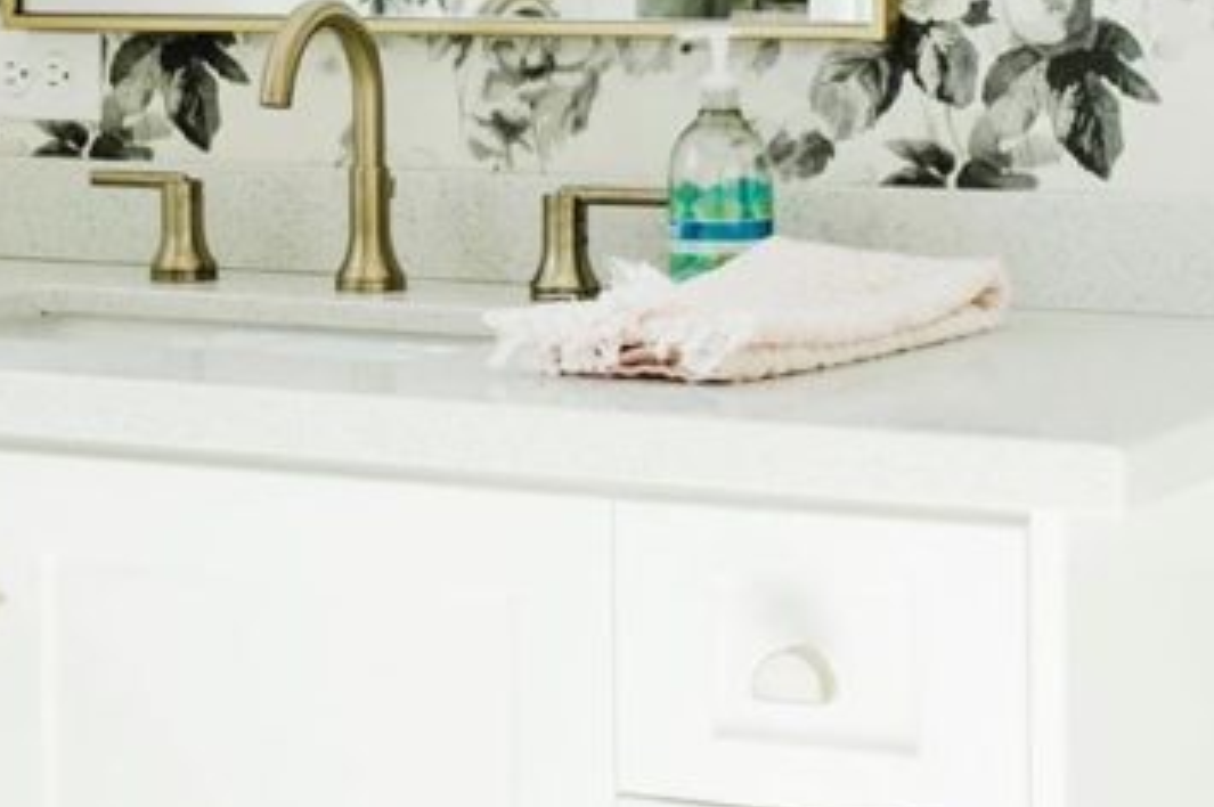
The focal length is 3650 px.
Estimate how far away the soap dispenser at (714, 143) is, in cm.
238.5
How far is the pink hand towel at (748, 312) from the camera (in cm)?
205.1
